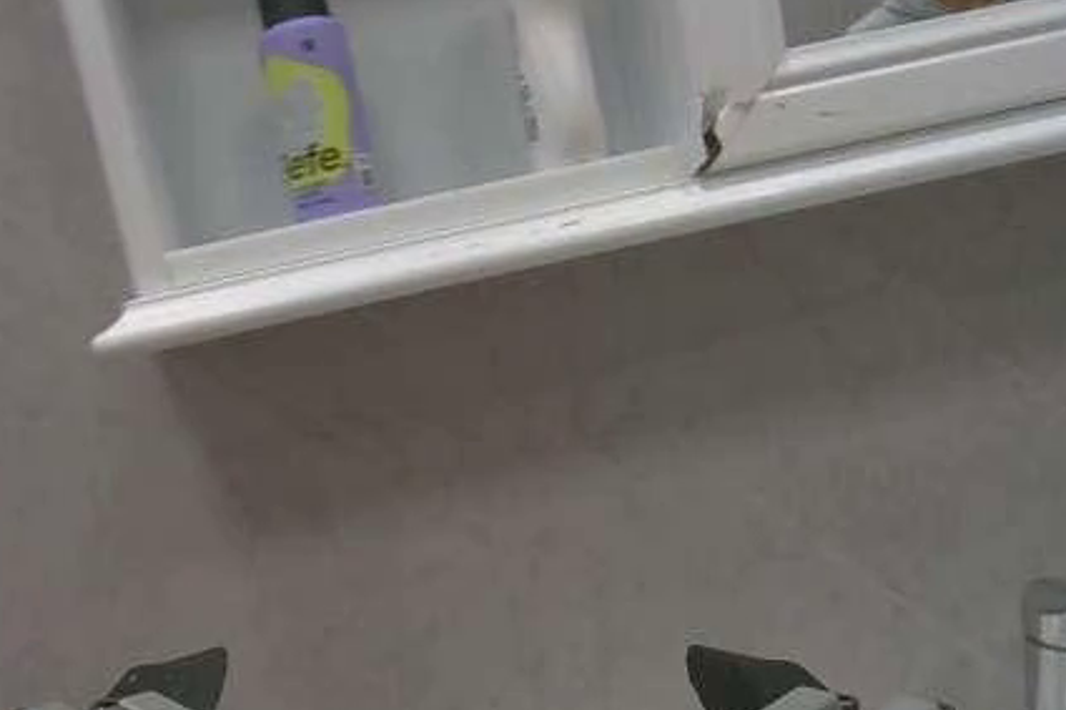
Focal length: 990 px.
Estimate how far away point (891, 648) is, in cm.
63.8
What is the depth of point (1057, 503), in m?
0.63
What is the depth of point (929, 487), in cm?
62.2
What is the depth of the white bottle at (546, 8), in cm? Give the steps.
True size ≈ 3.4 cm
Opposite edges: (511, 14), (580, 3)
Apparent size = √((580 - 511)² + (14 - 3)²) = 70 px
Depth = focal length × true size / apparent size = 990 × 3.4 / 70 = 48.1 cm
